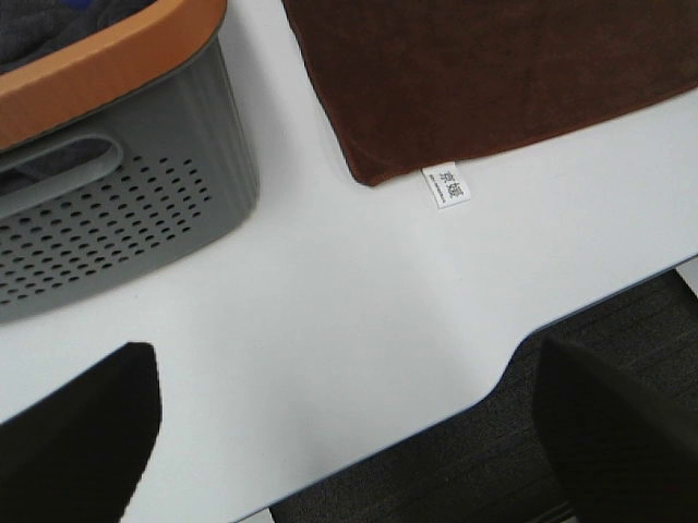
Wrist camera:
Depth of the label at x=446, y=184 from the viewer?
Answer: approximately 39.6 cm
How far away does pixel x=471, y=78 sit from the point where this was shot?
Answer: approximately 43.8 cm
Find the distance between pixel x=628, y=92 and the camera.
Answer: approximately 42.9 cm
